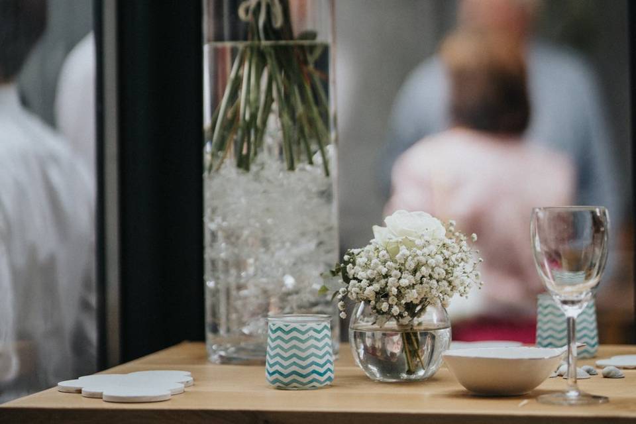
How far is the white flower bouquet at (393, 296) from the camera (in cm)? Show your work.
Edge pixels: (402, 210), (402, 381)
Real size ≈ 18.5 cm
Apparent size = 381 - 210 = 171 px
Focal length ≈ 2080 px
Depth = focal length * real size / apparent size = 2080 * 18.5 / 171 = 225.0 cm
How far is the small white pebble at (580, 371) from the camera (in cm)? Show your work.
Edge pixels: (557, 370), (591, 376)
Real size ≈ 3.8 cm
Apparent size = sqrt((591 - 557)^2 + (376 - 370)^2) = 35 px
Depth = focal length * real size / apparent size = 2080 * 3.8 / 35 = 225.8 cm
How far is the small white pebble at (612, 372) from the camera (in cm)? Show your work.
Edge pixels: (601, 373), (624, 373)
Real size ≈ 2.5 cm
Apparent size = 624 - 601 = 23 px
Depth = focal length * real size / apparent size = 2080 * 2.5 / 23 = 226.1 cm
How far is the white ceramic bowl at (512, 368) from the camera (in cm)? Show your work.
Edge pixels: (443, 356), (565, 355)
Real size ≈ 12.7 cm
Apparent size = sqrt((565 - 443)^2 + (356 - 355)^2) = 122 px
Depth = focal length * real size / apparent size = 2080 * 12.7 / 122 = 216.5 cm
